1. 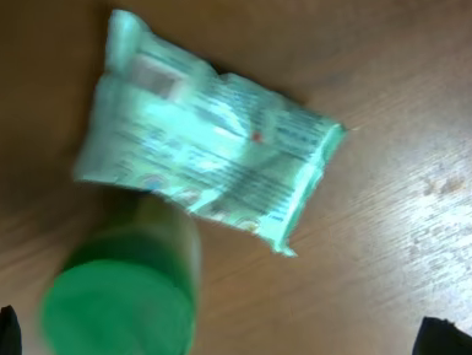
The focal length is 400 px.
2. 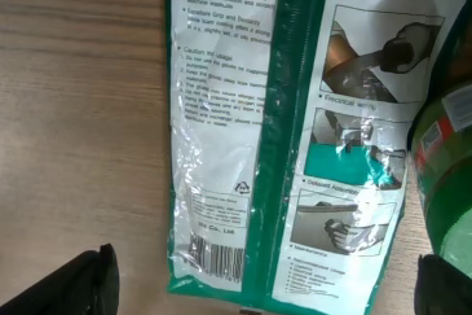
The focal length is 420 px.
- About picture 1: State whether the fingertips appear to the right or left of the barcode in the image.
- right
